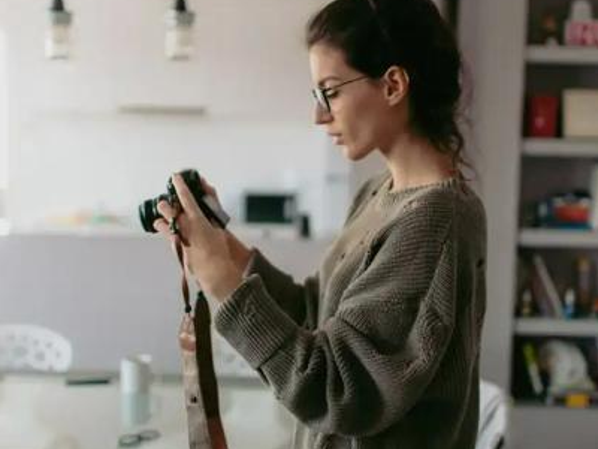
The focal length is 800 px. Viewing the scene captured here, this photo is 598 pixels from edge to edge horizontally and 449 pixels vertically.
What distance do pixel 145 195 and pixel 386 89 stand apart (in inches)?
183

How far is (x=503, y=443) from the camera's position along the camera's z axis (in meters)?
2.08

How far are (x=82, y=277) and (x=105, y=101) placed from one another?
237 centimetres

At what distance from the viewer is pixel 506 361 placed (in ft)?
9.94

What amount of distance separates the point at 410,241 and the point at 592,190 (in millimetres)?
2394

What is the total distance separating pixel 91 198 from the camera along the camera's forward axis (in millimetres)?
5562

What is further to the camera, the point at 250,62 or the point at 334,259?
the point at 250,62

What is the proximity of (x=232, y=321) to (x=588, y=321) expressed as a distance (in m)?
2.38

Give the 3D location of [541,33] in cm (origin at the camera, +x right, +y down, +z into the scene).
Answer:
(94, -74, 305)

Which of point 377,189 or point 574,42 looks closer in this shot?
point 377,189

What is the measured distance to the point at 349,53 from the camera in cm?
103

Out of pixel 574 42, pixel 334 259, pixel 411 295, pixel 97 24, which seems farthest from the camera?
pixel 97 24

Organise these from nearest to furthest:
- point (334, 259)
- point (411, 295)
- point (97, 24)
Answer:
point (411, 295), point (334, 259), point (97, 24)

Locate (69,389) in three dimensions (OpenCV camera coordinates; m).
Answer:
(-0.66, 0.47, 2.35)

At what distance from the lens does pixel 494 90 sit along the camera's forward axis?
9.57 feet

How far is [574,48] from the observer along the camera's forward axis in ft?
9.54

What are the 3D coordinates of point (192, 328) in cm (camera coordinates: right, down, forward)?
(-15, 15, 117)

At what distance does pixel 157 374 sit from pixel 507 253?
1.36 m

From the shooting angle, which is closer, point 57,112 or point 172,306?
point 172,306

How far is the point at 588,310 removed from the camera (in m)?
3.12

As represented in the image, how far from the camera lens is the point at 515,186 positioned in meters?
2.96

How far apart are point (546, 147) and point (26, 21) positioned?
3640mm

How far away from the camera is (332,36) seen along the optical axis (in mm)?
1040
